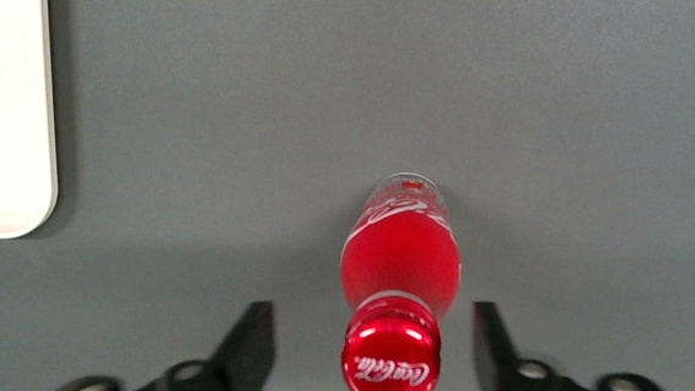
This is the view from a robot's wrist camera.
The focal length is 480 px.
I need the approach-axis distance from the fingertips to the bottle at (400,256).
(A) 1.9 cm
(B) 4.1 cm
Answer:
(A)
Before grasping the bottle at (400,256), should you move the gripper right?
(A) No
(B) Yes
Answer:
(B)
